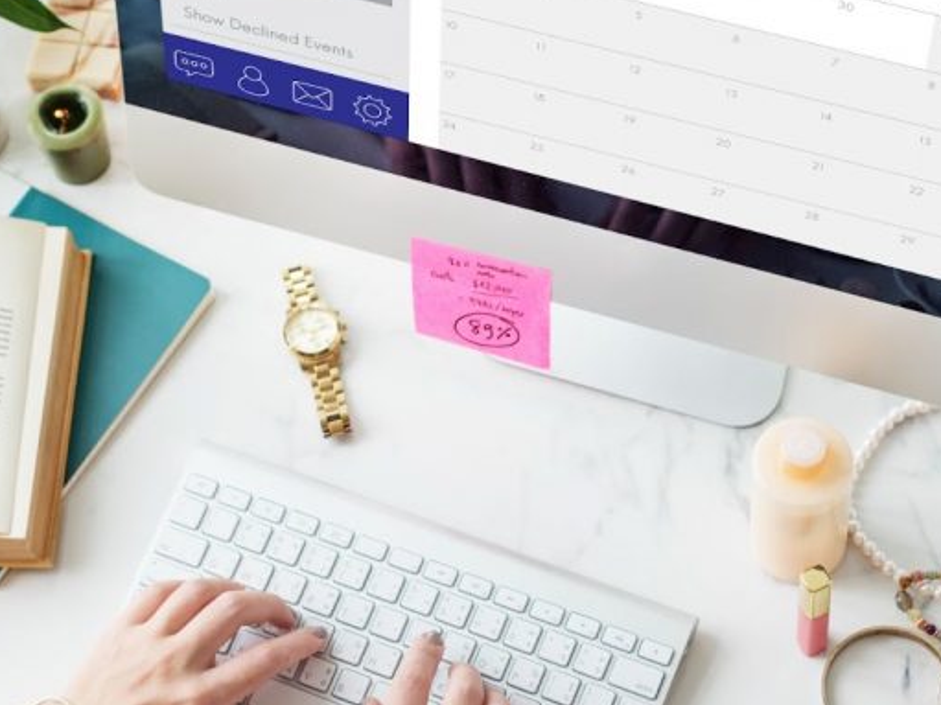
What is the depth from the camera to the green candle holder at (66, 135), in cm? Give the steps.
Opposite edges: (72, 84), (72, 185)
True size across the view ≈ 7.0 cm
Size in the image = 185 − 84 = 101 px
Focal length ≈ 1950 px
Distance = focal length × true size / size in the image = 1950 × 7.0 / 101 = 135.1 cm
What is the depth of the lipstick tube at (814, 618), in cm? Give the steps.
Opposite edges: (816, 566), (811, 658)
True size across the view ≈ 5.2 cm
Size in the image = √((816 − 811)² + (658 − 566)²) = 92 px
Distance = focal length × true size / size in the image = 1950 × 5.2 / 92 = 110.2 cm
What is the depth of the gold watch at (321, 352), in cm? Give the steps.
Opposite edges: (311, 268), (322, 435)
True size across the view ≈ 11.0 cm
Size in the image = √((322 − 311)² + (435 − 268)²) = 167 px
Distance = focal length × true size / size in the image = 1950 × 11.0 / 167 = 128.4 cm
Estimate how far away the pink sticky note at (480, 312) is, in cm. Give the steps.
Opposite edges: (411, 286), (551, 323)
True size across the view ≈ 8.9 cm
Size in the image = √((551 − 411)² + (323 − 286)²) = 145 px
Distance = focal length × true size / size in the image = 1950 × 8.9 / 145 = 119.7 cm
